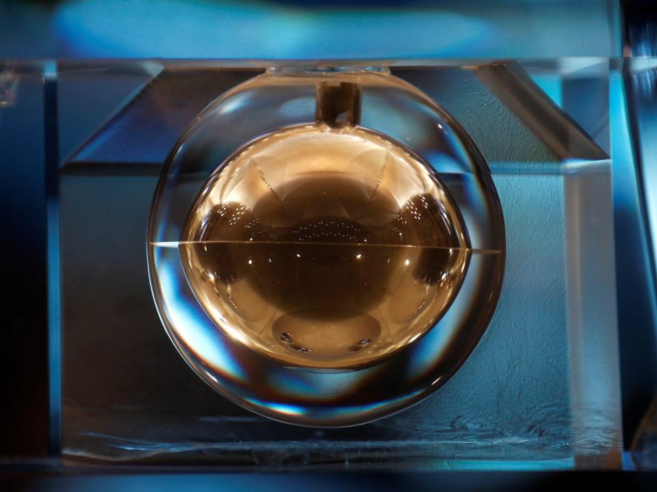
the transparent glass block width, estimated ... 0.06 metres.
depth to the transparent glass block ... 0.13 metres.
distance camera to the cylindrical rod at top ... 0.12 metres.
